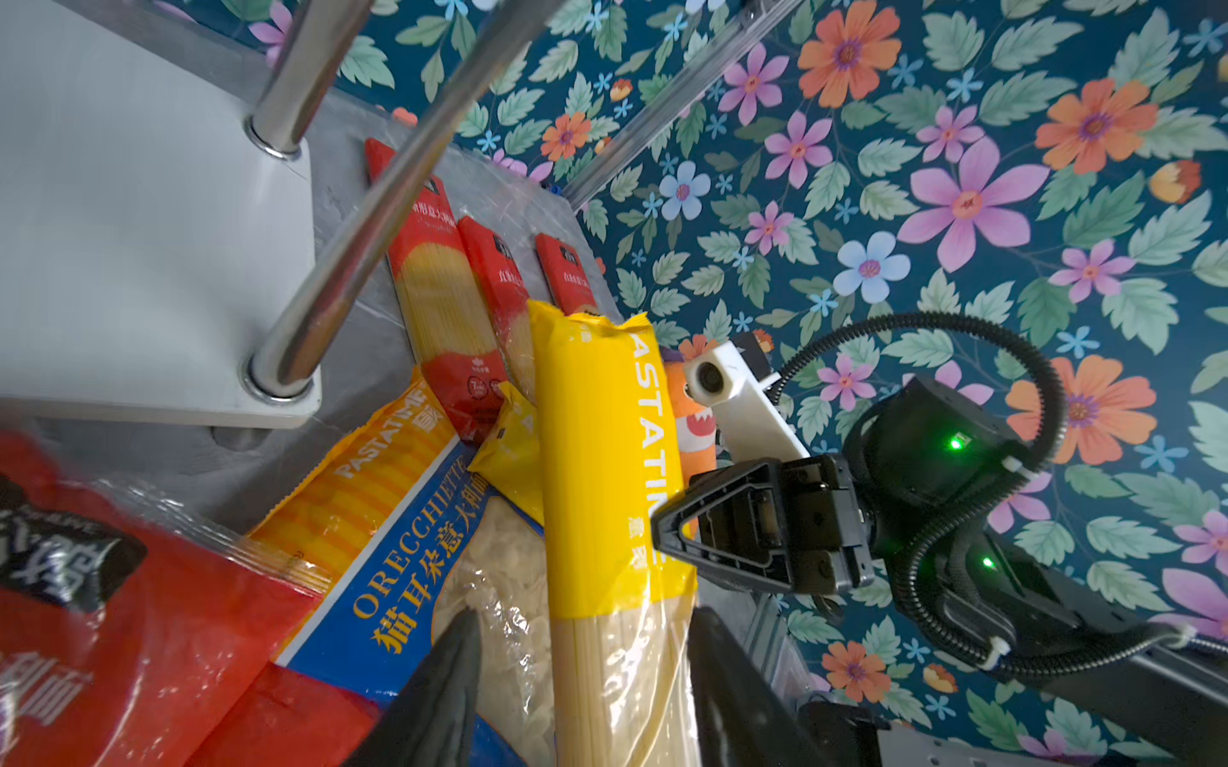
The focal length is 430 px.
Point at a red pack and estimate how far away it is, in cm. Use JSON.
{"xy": [454, 342], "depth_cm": 37.4}
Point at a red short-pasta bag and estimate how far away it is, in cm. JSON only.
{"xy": [142, 629], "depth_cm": 14.4}
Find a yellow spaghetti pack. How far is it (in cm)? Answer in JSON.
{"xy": [607, 433], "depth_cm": 21.6}
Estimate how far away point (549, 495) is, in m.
0.21
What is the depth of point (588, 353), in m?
0.22
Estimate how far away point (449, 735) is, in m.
0.07
